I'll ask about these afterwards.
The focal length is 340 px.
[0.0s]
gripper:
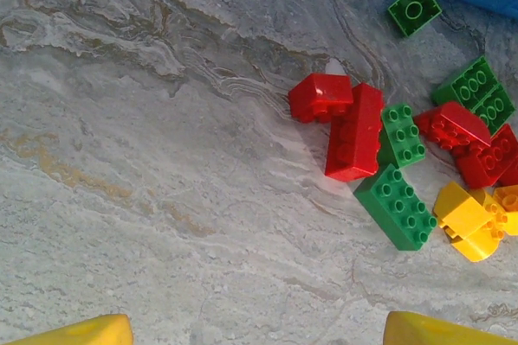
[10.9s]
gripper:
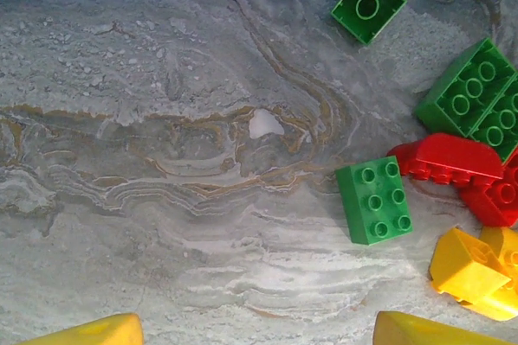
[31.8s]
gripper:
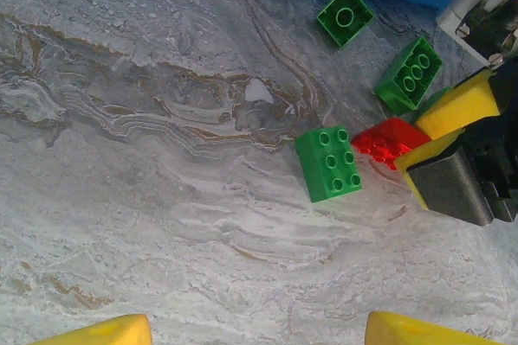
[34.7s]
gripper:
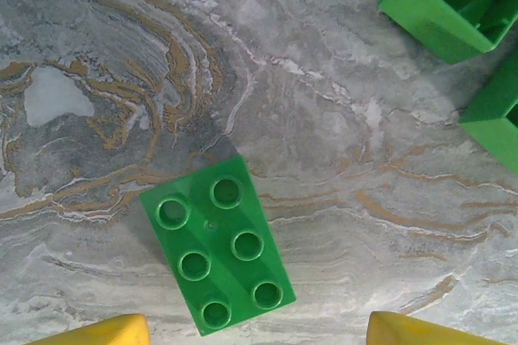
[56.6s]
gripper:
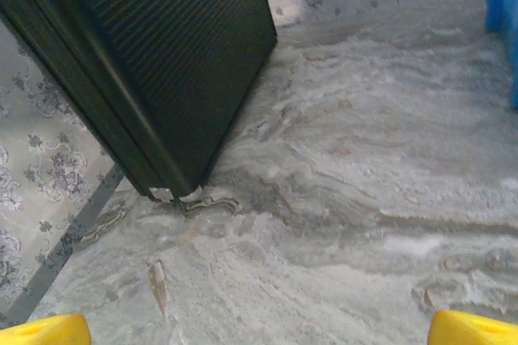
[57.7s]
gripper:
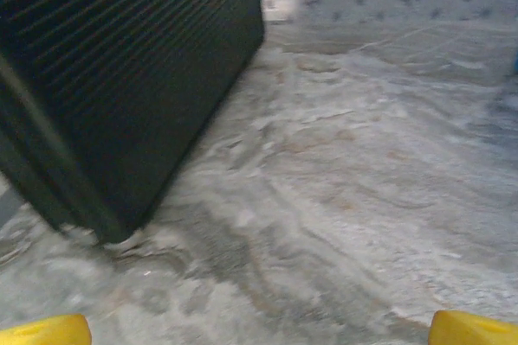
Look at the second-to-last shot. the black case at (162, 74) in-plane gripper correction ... left 0.07 m and up 0.05 m
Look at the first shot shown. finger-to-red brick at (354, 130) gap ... 0.18 m
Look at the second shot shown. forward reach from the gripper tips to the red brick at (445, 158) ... 0.12 m
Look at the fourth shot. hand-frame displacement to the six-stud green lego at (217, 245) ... left 0.01 m, up 0.02 m and forward 0.02 m
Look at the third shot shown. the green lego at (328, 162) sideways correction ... right 0.05 m
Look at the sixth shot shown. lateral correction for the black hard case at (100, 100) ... left
